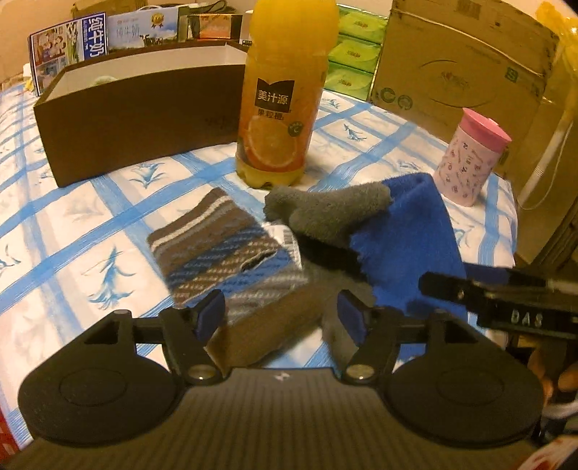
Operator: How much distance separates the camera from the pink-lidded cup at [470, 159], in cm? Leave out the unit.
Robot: 31.8
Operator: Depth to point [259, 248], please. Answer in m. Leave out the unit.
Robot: 0.199
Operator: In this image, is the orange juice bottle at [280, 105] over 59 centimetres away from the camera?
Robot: Nope.
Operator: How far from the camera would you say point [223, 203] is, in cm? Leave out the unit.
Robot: 22.8
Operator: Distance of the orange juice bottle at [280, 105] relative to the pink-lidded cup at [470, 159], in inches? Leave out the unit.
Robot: 11.4
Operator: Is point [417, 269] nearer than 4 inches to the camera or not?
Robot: Nope.
